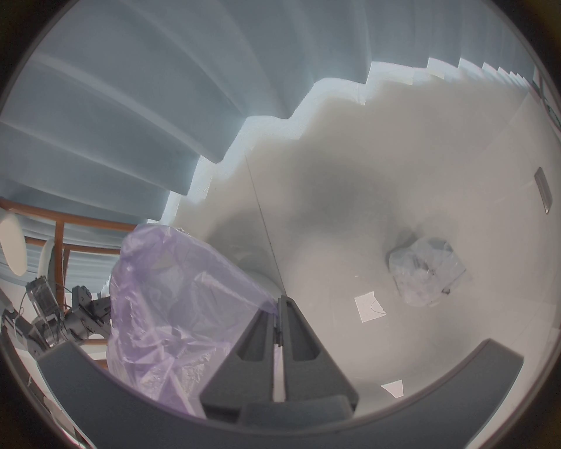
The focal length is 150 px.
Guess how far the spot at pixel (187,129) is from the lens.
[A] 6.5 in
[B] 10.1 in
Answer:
[B] 10.1 in
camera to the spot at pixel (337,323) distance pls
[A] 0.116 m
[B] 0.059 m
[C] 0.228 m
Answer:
[C] 0.228 m
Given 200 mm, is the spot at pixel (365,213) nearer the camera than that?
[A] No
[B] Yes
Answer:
[A] No
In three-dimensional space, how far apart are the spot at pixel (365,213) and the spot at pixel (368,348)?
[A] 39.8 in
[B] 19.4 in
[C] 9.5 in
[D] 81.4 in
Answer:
[C] 9.5 in
